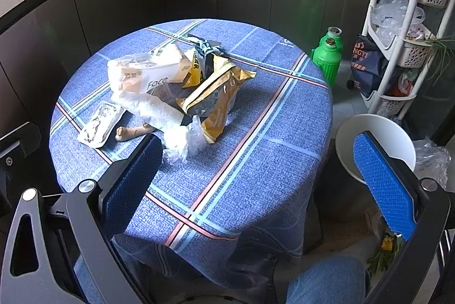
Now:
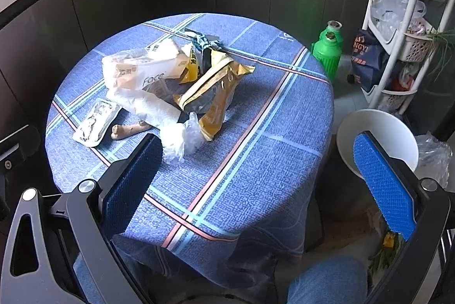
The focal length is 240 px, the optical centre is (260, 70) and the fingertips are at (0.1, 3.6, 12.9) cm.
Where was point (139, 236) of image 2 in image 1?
[143, 234]
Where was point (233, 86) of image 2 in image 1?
[235, 90]
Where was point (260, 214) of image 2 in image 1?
[260, 214]
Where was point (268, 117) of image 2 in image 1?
[269, 121]
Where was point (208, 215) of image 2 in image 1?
[210, 214]
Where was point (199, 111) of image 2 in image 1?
[202, 115]
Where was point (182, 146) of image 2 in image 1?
[185, 148]
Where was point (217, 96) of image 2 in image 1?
[219, 100]
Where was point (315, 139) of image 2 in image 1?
[313, 142]
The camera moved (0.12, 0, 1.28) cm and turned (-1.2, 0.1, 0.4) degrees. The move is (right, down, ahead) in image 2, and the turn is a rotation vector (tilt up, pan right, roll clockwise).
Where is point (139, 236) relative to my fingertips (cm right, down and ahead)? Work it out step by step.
In image 1: (143, 234)
Lens distortion: too large to triangulate
Estimated depth ≈ 20.8 cm
Right of the camera ≈ -14.4 cm
Down from the camera ≈ 19.7 cm
From the fingertips = (right, down, depth) - fingertips = (-14.4, 19.7, 20.8) - (0.1, 3.6, 12.9) = (-14.5, 16.1, 7.9) cm
Between the fingers? no
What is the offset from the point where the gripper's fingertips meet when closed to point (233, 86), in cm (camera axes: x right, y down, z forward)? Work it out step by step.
In image 1: (235, 90)
Lens distortion: small
Without the rotation = (235, 90) rotated by (1.2, -0.1, -0.4) degrees = (235, 85)
Disparity in x = 235 - 233 = 2 px, too small to triangulate
Estimated depth ≈ 38.2 cm
Right of the camera = (x - centre x) · depth / focal length = (233 - 260) · 38.2 / 240 = -4.3 cm
Down from the camera = (y - centre y) · depth / focal length = (86 - 70) · 38.2 / 240 = 2.5 cm
From the fingertips = (right, down, depth) - fingertips = (-4.3, 2.5, 38.2) - (0.1, 3.6, 12.9) = (-4.4, -1.1, 25.3) cm
Between the fingers? no
